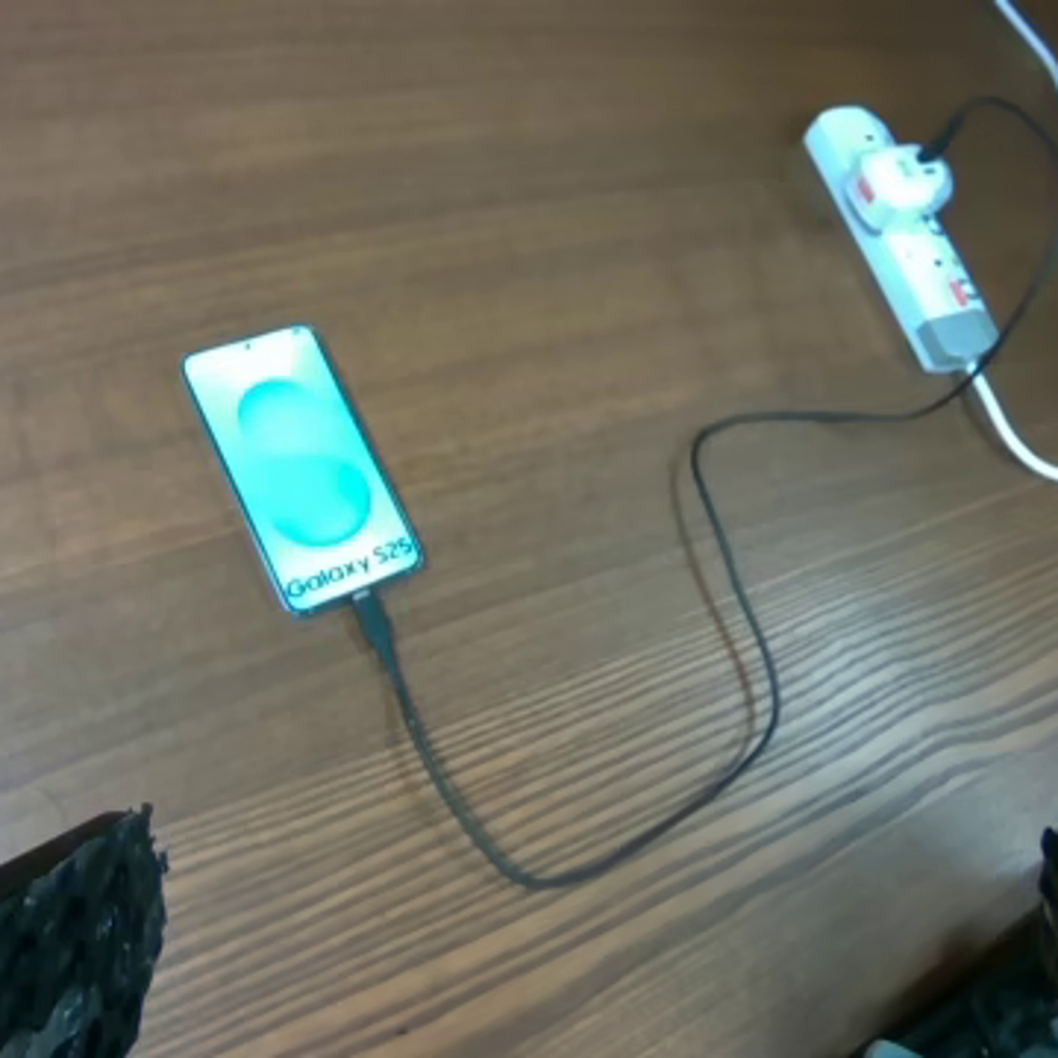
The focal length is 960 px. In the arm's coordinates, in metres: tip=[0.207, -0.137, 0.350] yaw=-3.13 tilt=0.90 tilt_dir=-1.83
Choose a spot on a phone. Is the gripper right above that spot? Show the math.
Phone: at (330, 527)
Spot straight below the gripper: (349, 914)
Offset right in the picture ≈ -0.030 m
Offset up in the picture ≈ 0.175 m
Picture right, in the arm's axes = (cos(yaw), sin(yaw)) = (cos(-3.13), sin(-3.13)) = (-1.000, -0.012)
Picture up, in the arm's axes = (-sin(yaw), cos(yaw)) = (0.012, -1.000)
Move = offset right * picture right + offset up * picture up = -0.030 * (-1.000, -0.012) + 0.175 * (0.012, -1.000) = (0.032, -0.175) m
New position = tip + move = (0.207, -0.137) + (0.032, -0.175) = (0.239, -0.312) m
Length of the move = sqrt(0.032^2 + (-0.175)^2) = 0.178 m
Lined up (within 0.02 m)? 0.178 >= 0.02, so no
